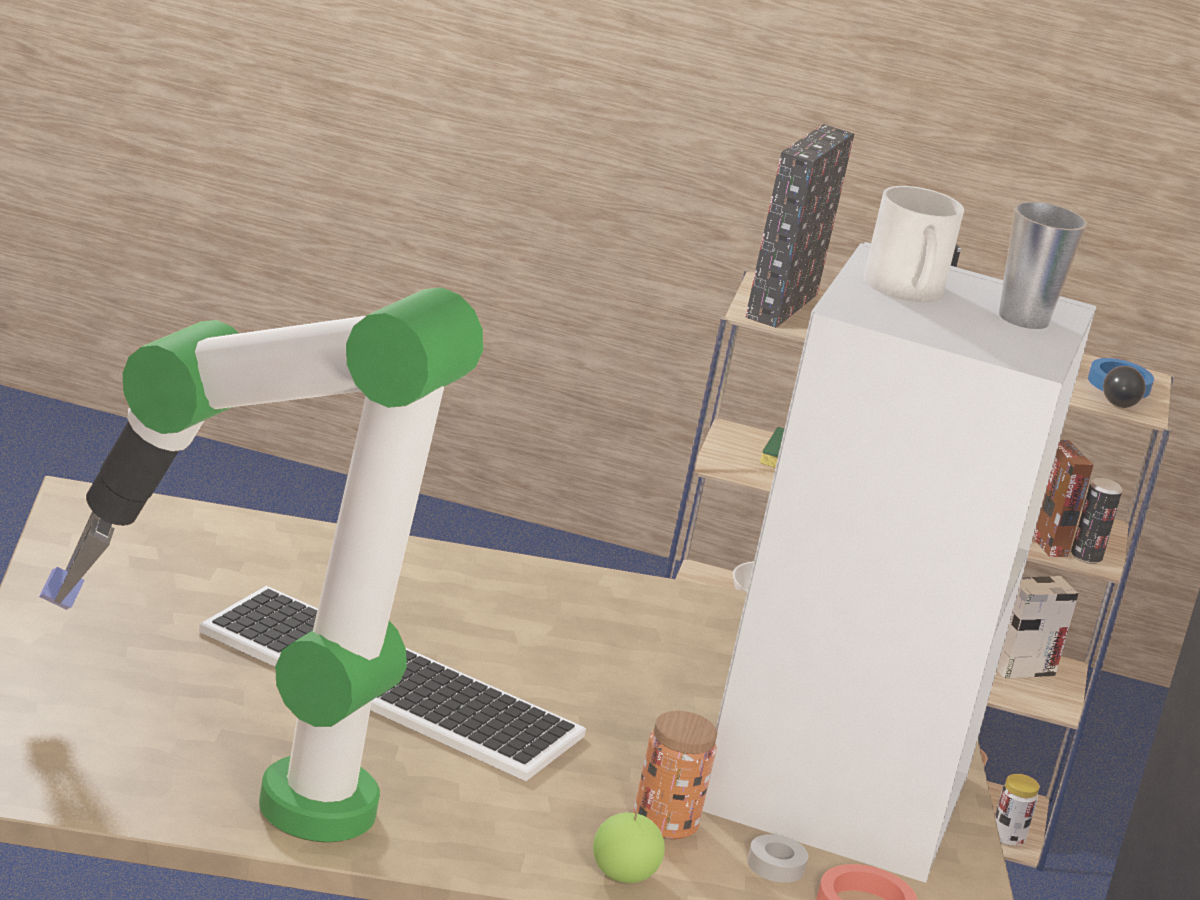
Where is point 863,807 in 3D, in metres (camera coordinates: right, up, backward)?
(0.279, -0.378, -3.105)

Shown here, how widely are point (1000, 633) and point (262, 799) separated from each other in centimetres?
84.0

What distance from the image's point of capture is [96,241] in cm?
574.7

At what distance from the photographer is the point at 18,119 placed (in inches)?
223.66

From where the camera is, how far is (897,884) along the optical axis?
10.027ft

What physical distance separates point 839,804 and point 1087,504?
1.726 m

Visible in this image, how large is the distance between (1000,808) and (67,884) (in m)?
1.585

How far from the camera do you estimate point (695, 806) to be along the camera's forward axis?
10.127ft

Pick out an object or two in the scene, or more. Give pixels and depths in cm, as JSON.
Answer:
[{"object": "mug", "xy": [913, 243], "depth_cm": 297.9}]

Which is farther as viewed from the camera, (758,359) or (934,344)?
(758,359)

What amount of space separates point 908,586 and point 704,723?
0.269m

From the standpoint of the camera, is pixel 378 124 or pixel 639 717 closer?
pixel 639 717

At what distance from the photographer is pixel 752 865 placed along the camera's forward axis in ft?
10.084

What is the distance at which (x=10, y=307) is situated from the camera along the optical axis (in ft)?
19.161

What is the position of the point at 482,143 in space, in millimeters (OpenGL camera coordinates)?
(-220, 575, -5506)

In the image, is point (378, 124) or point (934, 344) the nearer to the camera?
point (934, 344)

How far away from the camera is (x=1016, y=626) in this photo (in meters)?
4.905

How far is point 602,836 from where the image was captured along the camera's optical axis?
298.7 cm
